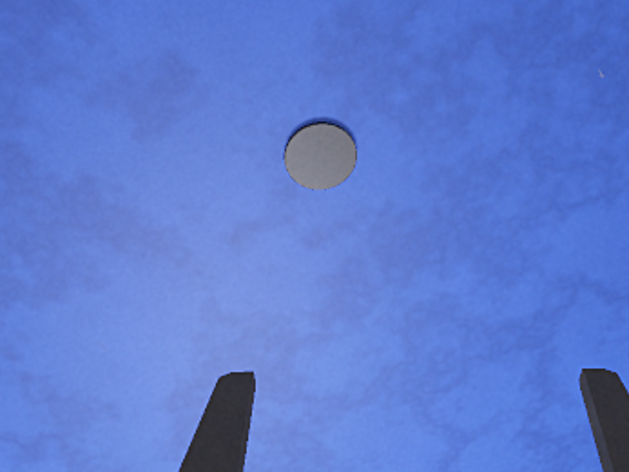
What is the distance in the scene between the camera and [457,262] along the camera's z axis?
0.26 meters

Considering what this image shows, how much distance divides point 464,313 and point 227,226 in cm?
10.3

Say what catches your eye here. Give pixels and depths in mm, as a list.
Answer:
- coin (319,155): 226 mm

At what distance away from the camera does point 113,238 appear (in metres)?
0.24

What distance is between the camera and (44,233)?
0.23 meters

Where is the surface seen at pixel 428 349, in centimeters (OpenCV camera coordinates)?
(4.8, 4.7, 28.0)

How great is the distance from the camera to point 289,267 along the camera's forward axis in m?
0.25

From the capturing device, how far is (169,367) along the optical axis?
26.8 cm

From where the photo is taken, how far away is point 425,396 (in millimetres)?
294

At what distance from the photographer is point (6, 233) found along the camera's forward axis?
23.1 centimetres

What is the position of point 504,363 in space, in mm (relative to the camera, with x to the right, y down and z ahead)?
(83, 56, 290)

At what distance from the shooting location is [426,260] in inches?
10.08
